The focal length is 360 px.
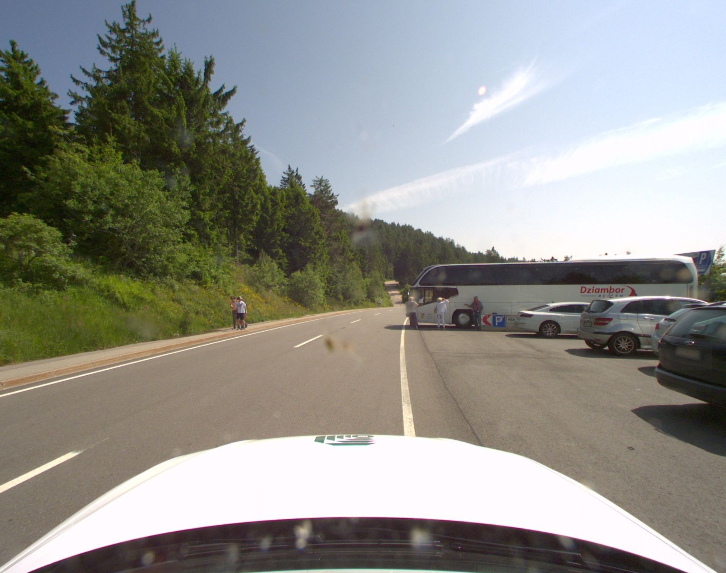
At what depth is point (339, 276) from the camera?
56.7 meters

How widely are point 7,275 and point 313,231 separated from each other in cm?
3730

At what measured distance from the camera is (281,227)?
142 ft

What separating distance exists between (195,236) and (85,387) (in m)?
19.5

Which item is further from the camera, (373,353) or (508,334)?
(508,334)

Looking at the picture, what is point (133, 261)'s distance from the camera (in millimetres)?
16891

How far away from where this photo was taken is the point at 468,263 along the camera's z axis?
19.8m

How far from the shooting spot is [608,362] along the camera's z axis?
28.9 feet

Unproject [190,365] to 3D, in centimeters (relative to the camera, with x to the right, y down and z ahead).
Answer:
(-415, 185, 830)

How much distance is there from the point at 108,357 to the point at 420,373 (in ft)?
25.2

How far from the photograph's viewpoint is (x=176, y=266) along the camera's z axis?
1911 centimetres

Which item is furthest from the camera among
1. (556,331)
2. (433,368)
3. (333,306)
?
(333,306)

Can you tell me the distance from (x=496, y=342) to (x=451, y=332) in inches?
152

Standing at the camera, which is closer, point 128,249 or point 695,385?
point 695,385

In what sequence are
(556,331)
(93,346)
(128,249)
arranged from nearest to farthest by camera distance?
1. (93,346)
2. (556,331)
3. (128,249)

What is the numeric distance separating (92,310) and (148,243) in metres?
5.99

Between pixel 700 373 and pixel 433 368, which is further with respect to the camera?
pixel 433 368

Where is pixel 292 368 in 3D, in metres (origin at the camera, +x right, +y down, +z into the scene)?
(-1.62, 1.81, 7.93)

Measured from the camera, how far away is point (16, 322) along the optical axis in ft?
30.4

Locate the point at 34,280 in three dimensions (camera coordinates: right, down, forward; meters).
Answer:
(-11.45, -0.20, 11.80)

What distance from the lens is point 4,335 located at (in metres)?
8.56

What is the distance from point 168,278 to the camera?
773 inches

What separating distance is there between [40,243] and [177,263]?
7556 mm
